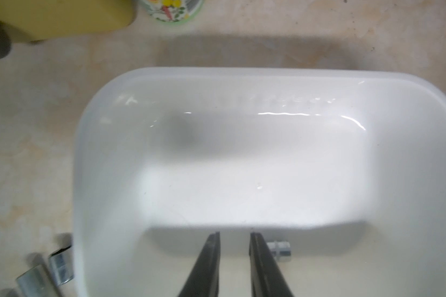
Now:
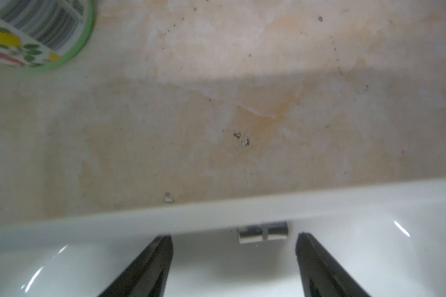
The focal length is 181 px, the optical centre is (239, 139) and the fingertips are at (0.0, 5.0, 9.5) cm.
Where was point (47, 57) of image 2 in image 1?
[183, 16]
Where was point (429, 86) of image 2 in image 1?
[418, 51]
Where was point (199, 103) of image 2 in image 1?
[263, 51]
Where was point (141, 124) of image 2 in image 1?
[228, 61]
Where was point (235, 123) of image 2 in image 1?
[284, 65]
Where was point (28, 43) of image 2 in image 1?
[182, 6]
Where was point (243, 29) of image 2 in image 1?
[294, 6]
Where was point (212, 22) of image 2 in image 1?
[274, 0]
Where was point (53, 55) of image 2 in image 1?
[186, 15]
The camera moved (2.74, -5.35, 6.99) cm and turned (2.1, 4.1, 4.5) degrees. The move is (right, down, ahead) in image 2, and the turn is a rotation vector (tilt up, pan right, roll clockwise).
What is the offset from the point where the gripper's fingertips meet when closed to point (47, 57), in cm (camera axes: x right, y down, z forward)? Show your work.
In image 1: (183, 16)
Lens distortion: small
Without the rotation = (183, 16) rotated by (-2.1, -4.1, -4.5) degrees = (161, 28)
Disparity in x = 161 - 47 = 114 px
Pixels from centre = 161 - 239 = -78 px
Depth = (focal length * move right - pixels from centre * move ahead) / disparity = (181 * 2.74 - (-78) * 6.99) / 114 = (495.94 - (-545.22)) / 114 = 1041.16 / 114 = 9.1 cm
Right of the camera: about -9.7 cm
Down from the camera: about -3.9 cm
Offset = (right, down, depth) - fingertips = (-9.7, -3.9, 9.1) - (0.0, 5.0, 9.5) = (-9.7, -8.9, -0.4) cm
Between the fingers? no
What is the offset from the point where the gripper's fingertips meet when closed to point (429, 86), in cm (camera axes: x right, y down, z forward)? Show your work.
In image 1: (418, 51)
Lens distortion: small
Without the rotation = (418, 51) rotated by (-2.1, -4.1, -4.5) degrees = (385, 52)
Disparity in x = 385 - 429 = -44 px
Pixels from centre = 385 - 239 = 146 px
Depth = (focal length * move right - pixels from centre * move ahead) / disparity = (181 * 2.74 - 146 * 6.99) / (-44) = (495.94 - 1020.54) / (-44) = -524.6 / (-44) = 11.9 cm
Right of the camera: about 12.5 cm
Down from the camera: about -3.3 cm
Offset = (right, down, depth) - fingertips = (12.5, -3.3, 11.9) - (0.0, 5.0, 9.5) = (12.5, -8.3, 2.4) cm
Between the fingers? no
